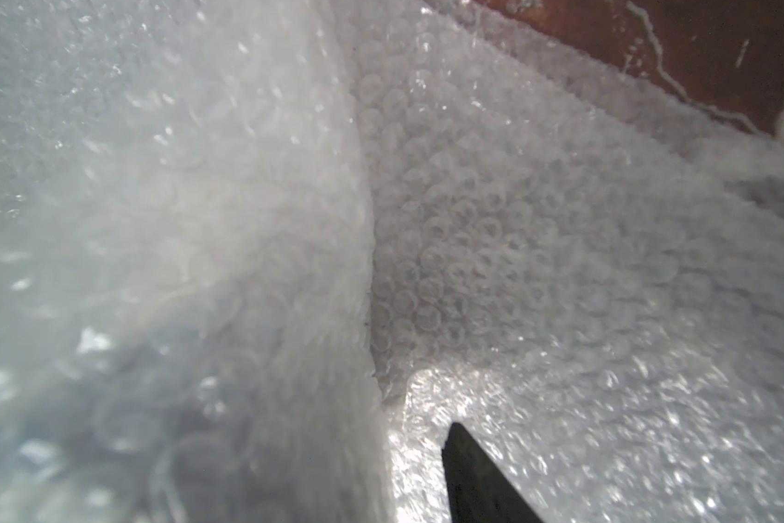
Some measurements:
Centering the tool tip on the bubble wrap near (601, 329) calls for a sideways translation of 10 cm right.
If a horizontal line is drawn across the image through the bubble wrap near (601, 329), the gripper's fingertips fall below it.
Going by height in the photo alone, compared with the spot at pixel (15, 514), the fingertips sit higher.
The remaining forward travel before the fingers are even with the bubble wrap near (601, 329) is 3 cm.
